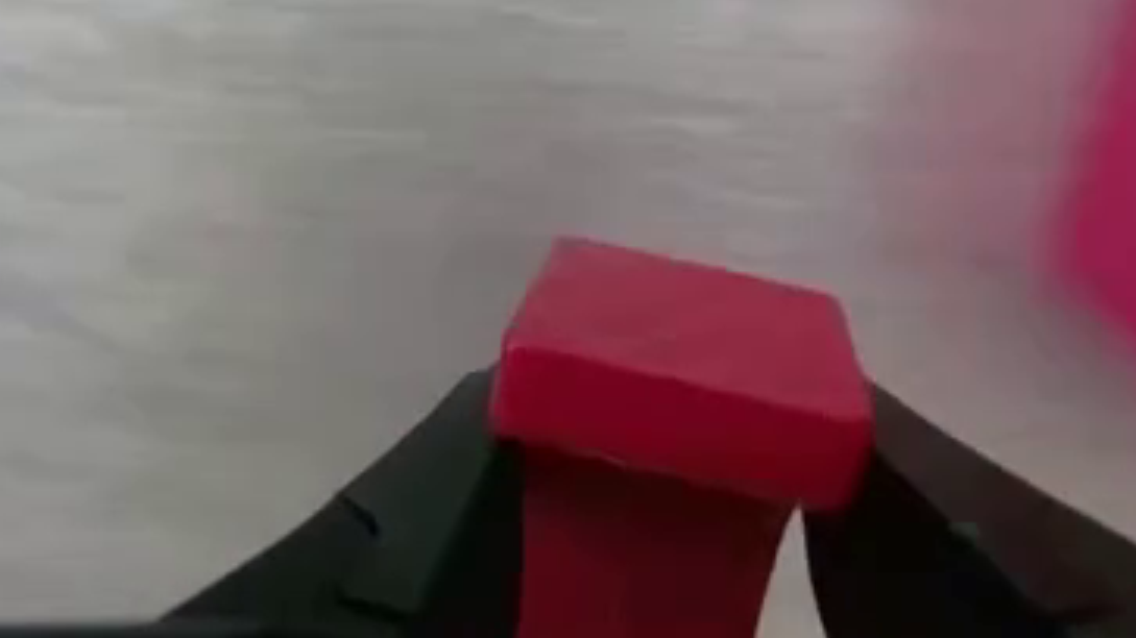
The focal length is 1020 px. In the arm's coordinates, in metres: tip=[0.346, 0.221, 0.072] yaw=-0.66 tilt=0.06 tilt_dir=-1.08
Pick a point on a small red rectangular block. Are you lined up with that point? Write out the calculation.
Small red rectangular block: at (683, 376)
Going straight down, the gripper lands at: (672, 409)
Error right in the image ≈ -0.003 m
Error up in the image ≈ 0.017 m
Image right, in the arm's axes = (cos(yaw), sin(yaw)) = (cos(-0.66), sin(-0.66)) = (0.790, -0.613)
Image up, in the arm's axes = (-sin(yaw), cos(yaw)) = (0.613, 0.790)
Move = error right × image right + error up × image up = -0.003 × (0.790, -0.613) + 0.017 × (0.613, 0.790) = (0.008, 0.015) m
Goal = tip + move = (0.346, 0.221) + (0.008, 0.015) = (0.354, 0.236) m
Length of the move = √(0.008² + 0.015²) = 0.017 m
Lined up (within 0.02 m)? 0.017 < 0.02, so yes
